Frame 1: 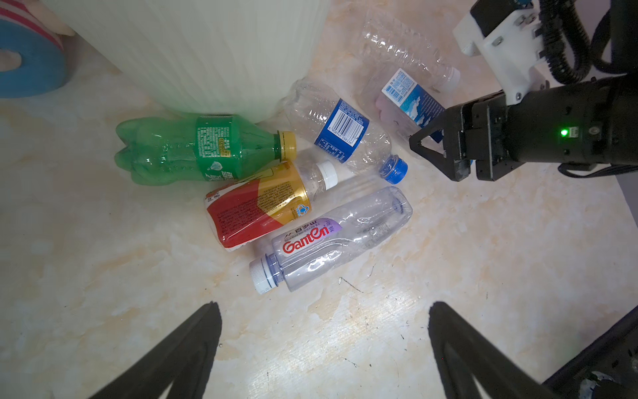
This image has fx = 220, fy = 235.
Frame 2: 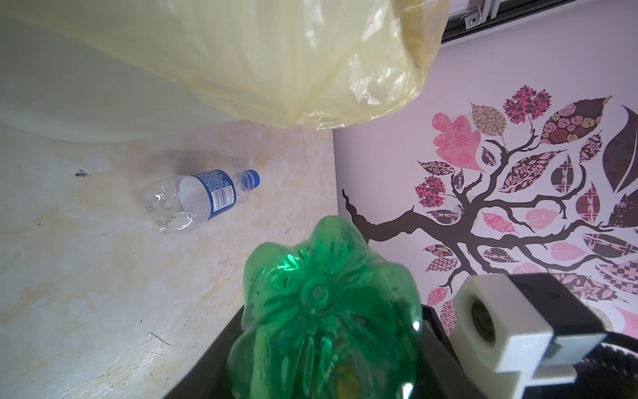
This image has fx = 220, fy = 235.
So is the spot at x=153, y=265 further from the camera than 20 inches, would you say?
no
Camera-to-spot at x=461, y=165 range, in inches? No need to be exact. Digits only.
24
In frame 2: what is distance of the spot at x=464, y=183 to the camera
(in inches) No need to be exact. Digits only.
24
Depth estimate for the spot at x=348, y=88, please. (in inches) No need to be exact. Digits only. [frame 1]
12
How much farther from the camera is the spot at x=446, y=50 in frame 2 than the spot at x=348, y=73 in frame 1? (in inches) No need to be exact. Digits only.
11
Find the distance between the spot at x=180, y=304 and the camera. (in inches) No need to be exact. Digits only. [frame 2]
11
